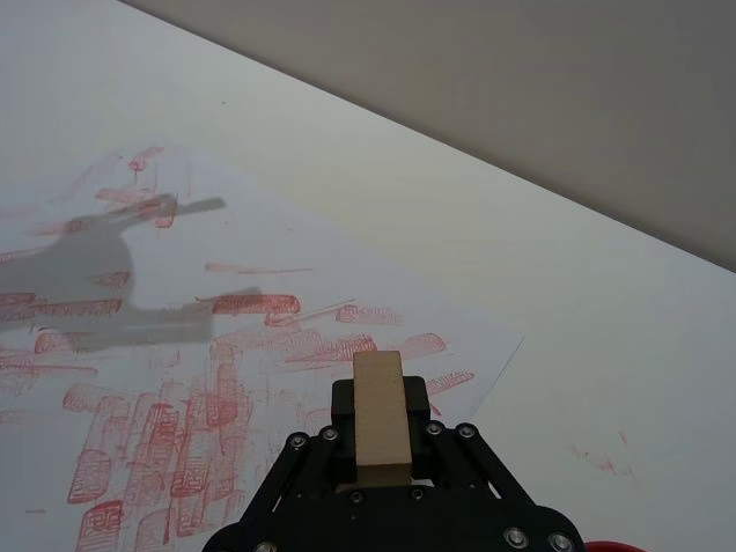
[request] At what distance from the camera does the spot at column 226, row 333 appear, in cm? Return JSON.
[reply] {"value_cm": 22}
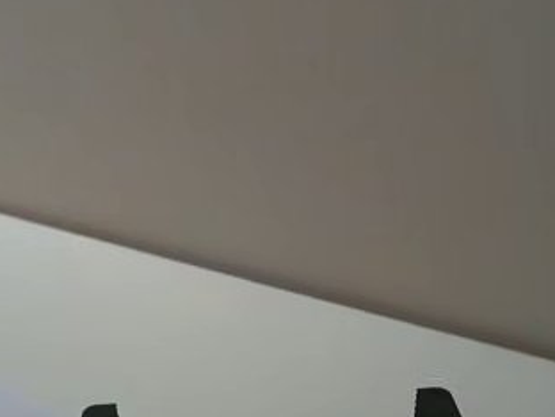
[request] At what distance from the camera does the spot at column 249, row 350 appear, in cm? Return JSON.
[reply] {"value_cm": 41}
